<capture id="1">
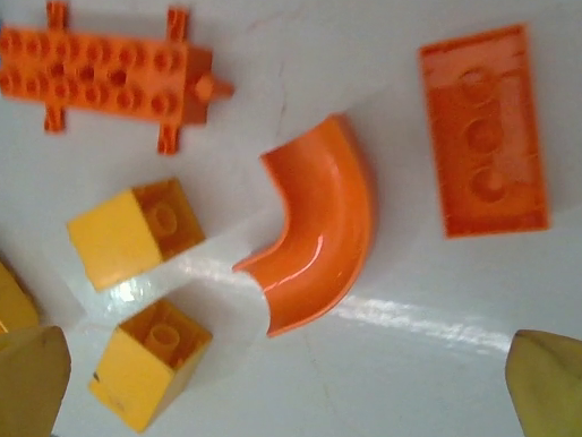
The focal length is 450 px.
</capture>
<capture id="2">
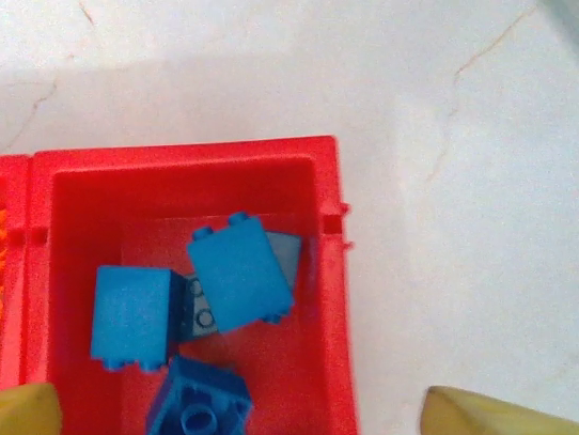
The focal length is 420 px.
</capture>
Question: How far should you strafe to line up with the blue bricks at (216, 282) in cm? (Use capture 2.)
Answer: Around 1.0 cm to the left.

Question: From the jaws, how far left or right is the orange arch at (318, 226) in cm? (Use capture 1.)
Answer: About 1.1 cm to the right.

